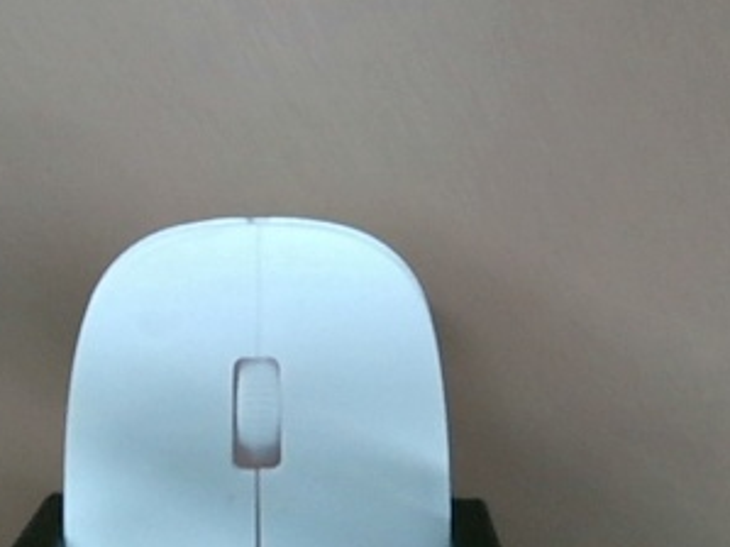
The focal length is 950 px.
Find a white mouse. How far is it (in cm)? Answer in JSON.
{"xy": [257, 462], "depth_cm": 14.0}
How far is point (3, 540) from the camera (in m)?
0.228
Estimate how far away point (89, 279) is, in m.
0.225
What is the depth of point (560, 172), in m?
0.224
